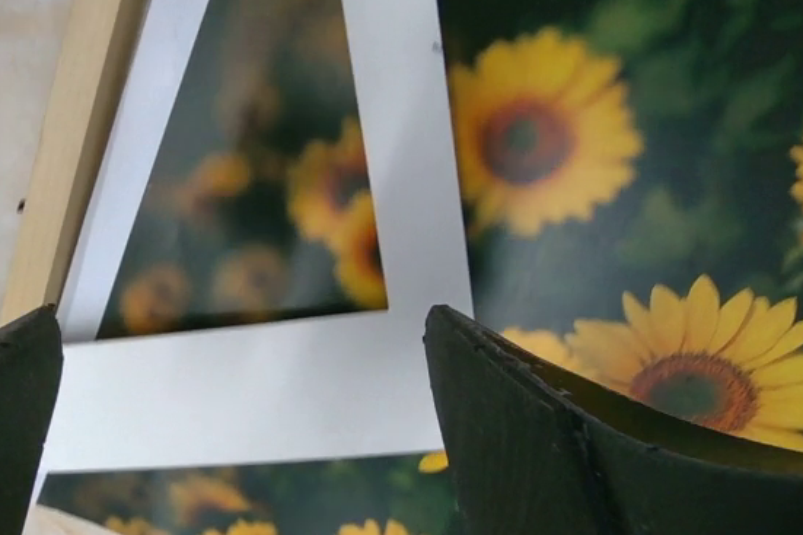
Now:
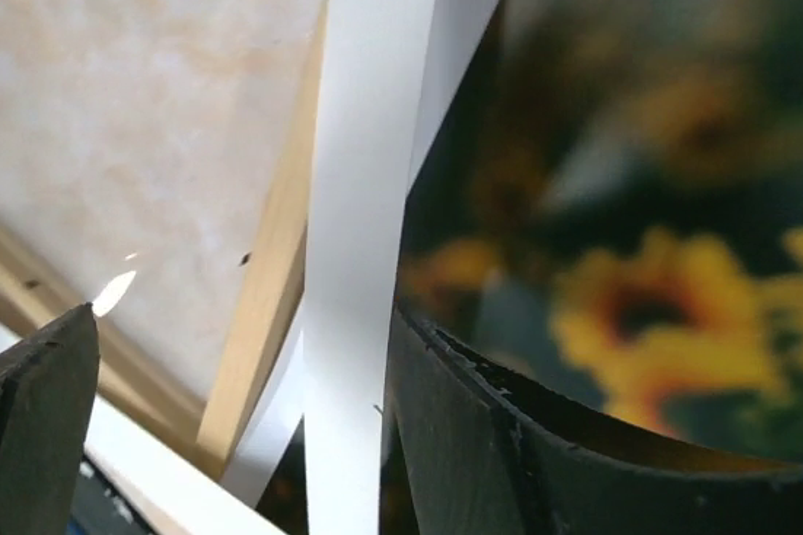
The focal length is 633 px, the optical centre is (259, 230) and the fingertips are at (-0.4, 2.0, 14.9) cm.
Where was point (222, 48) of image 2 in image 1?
out of view
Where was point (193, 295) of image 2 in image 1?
out of view
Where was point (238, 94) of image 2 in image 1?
out of view
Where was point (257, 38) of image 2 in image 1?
[17, 3]
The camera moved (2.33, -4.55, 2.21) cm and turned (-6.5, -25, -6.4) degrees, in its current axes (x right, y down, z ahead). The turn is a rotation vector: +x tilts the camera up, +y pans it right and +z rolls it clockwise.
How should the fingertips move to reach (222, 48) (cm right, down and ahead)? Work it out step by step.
Match in image 1: out of view, so can't triangulate
Depth by eye: about 19.7 cm
Right of the camera = (x - centre x) * depth / focal length = (222 - 259) * 19.7 / 633 = -1.2 cm
Down from the camera = (y - centre y) * depth / focal length = (48 - 230) * 19.7 / 633 = -5.7 cm
From the fingertips = (right, down, depth) - fingertips = (-1.2, -5.7, 19.7) - (-0.4, 2.0, 14.9) = (-0.8, -7.7, 4.8) cm
If I closed now, would that point be between the fingertips? no
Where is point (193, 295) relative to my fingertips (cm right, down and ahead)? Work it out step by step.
Match in image 1: out of view, so can't triangulate
Depth by eye: about 24.4 cm
Right of the camera = (x - centre x) * depth / focal length = (193 - 259) * 24.4 / 633 = -2.5 cm
Down from the camera = (y - centre y) * depth / focal length = (295 - 230) * 24.4 / 633 = 2.5 cm
From the fingertips = (right, down, depth) - fingertips = (-2.5, 2.5, 24.4) - (-0.4, 2.0, 14.9) = (-2.1, 0.5, 9.5) cm
If I closed now, would that point be between the fingertips? no
